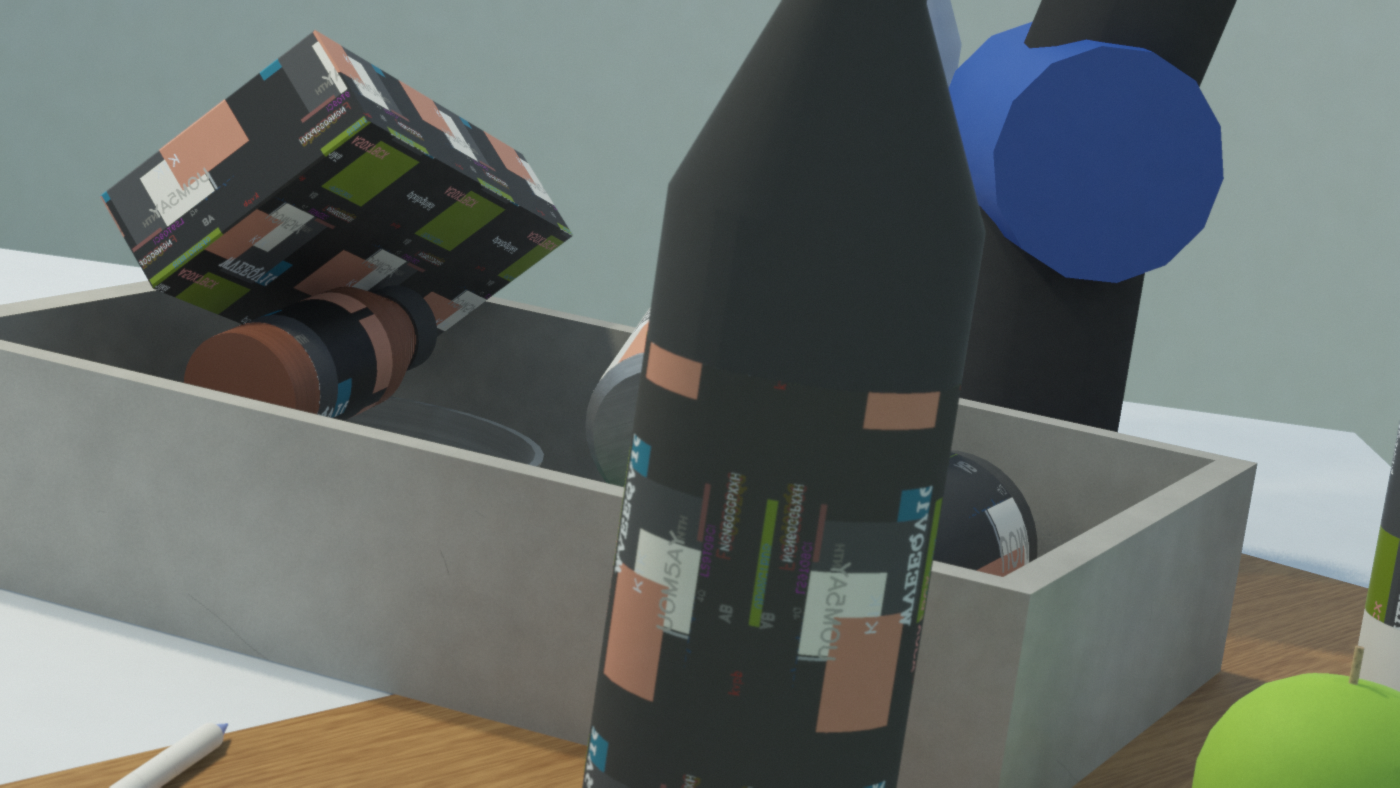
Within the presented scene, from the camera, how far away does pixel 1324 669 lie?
3.925 feet

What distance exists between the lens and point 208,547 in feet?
3.356

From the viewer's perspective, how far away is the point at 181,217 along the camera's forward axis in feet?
3.553

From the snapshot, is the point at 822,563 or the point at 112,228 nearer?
the point at 822,563

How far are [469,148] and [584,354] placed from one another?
10.9 centimetres

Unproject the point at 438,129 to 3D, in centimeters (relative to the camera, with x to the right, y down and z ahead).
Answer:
(-8.9, -9.0, 114.3)

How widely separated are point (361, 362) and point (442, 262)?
8.4 cm

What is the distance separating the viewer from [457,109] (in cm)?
451.6

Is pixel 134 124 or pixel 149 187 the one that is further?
pixel 134 124

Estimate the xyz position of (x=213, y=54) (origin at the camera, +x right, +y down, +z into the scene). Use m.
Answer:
(-0.699, -0.488, 4.837)

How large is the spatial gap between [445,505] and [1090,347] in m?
0.359

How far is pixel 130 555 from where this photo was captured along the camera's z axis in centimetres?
103.4

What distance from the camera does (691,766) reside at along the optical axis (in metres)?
0.785

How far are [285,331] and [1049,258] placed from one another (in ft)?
1.003

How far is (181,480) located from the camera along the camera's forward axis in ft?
3.359

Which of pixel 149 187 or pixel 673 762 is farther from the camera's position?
pixel 149 187

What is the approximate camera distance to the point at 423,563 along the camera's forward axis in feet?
3.263
